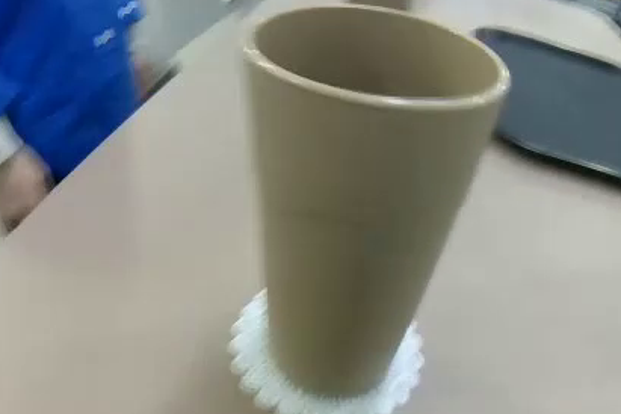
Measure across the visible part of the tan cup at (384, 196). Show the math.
Real size ≈ 6.9 cm
Edges: (261, 207), (468, 189)
Size in pixels = √((468 − 261)² + (207 − 189)²) = 208 px
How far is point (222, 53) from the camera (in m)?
0.551
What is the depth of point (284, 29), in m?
0.187
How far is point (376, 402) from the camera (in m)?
0.251
